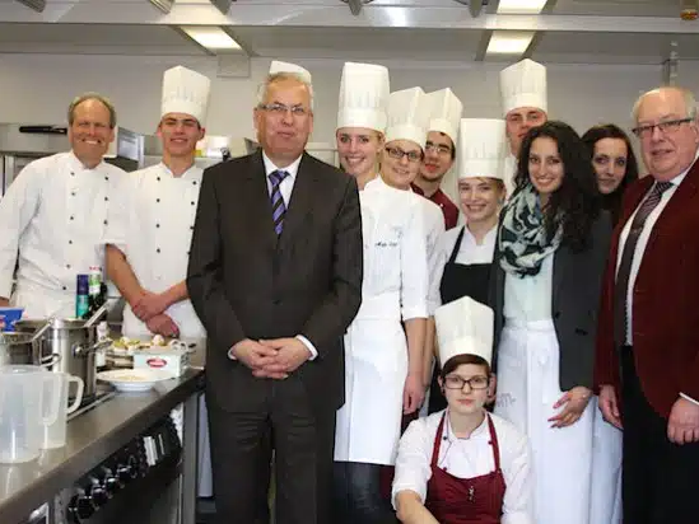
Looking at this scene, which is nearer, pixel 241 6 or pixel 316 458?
pixel 316 458

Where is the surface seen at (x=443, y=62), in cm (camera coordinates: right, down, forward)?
(73, -155, 643)

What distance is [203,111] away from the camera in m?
3.14

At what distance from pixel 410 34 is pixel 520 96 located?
2.62m

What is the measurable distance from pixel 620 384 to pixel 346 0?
327 centimetres

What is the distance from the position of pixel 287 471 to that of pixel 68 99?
5386mm

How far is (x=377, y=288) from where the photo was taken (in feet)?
7.60

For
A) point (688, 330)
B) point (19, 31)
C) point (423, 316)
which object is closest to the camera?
point (688, 330)

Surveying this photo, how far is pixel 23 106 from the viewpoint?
665cm

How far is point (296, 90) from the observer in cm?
208

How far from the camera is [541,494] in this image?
2.19m

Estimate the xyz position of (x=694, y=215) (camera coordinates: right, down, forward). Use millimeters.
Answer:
(793, -107, 1901)

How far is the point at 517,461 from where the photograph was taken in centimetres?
212

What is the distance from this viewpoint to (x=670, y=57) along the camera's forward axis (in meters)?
6.13

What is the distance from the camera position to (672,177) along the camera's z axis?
6.66ft

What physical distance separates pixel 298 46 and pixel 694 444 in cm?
479

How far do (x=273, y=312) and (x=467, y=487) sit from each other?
0.68 meters

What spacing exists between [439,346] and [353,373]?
0.25 meters

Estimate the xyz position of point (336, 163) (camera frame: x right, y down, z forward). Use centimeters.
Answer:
(-8, -65, 545)

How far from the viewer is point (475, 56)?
20.5 ft

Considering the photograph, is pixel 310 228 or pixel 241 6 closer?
pixel 310 228

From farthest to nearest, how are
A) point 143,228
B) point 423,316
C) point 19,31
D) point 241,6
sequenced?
point 19,31 → point 241,6 → point 143,228 → point 423,316

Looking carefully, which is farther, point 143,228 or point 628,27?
point 628,27
